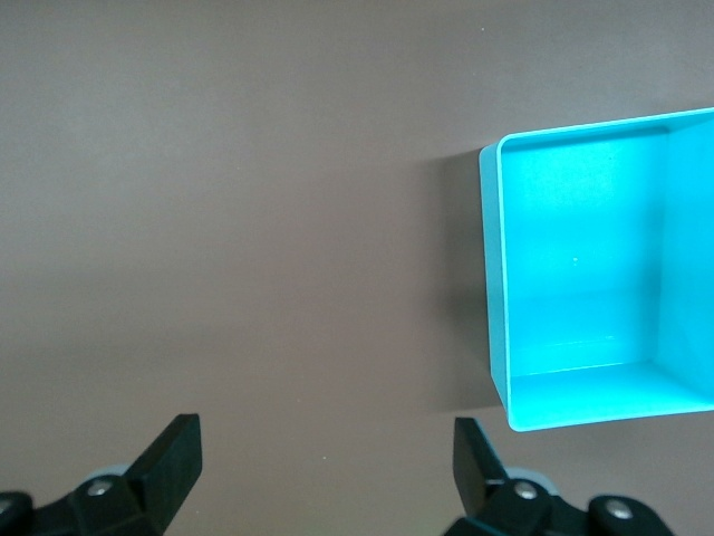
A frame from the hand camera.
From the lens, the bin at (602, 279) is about 53.9 cm away.
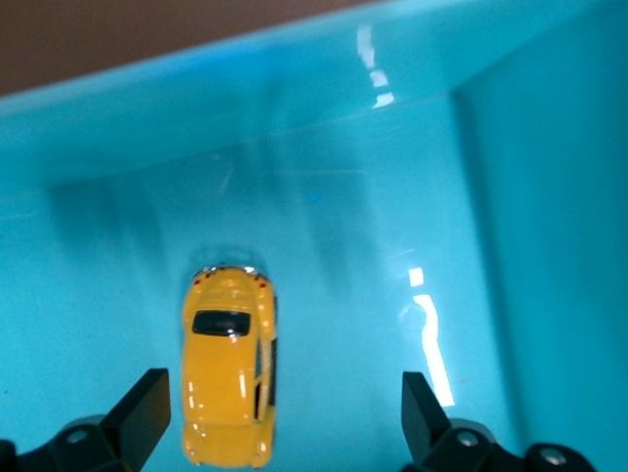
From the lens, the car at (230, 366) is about 18.3 cm away.
